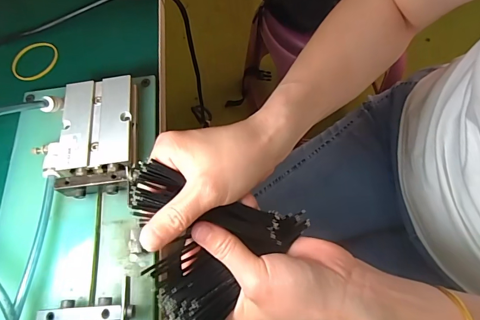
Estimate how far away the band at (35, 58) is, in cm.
34.4
